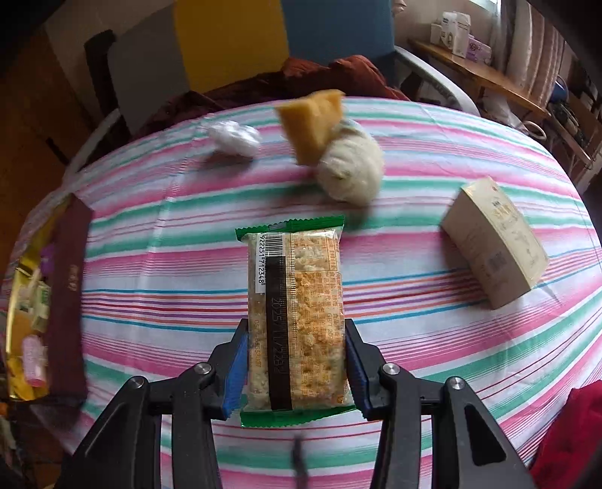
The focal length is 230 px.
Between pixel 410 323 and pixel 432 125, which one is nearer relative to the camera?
pixel 410 323

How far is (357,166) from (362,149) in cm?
2.0

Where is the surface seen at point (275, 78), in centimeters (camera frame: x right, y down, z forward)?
(-5.7, -51.3, 49.1)

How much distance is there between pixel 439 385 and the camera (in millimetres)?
68

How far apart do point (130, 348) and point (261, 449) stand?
138 millimetres

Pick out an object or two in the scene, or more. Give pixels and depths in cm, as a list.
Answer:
- green rice bar [297,312]: 10.5 cm

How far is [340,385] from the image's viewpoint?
9.5cm

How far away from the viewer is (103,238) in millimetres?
219

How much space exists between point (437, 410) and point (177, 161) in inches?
13.51

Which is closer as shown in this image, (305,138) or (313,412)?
(313,412)

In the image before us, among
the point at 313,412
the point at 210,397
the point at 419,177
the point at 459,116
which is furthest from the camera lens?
the point at 459,116

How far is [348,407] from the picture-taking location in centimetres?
9.3

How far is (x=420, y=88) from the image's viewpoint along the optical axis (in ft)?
2.594

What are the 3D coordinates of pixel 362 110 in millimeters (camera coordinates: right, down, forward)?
(95, -218, 269)

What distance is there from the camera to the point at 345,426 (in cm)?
12.1

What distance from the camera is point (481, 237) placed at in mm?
137

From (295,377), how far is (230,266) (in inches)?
4.47

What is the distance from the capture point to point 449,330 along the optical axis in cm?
14.1
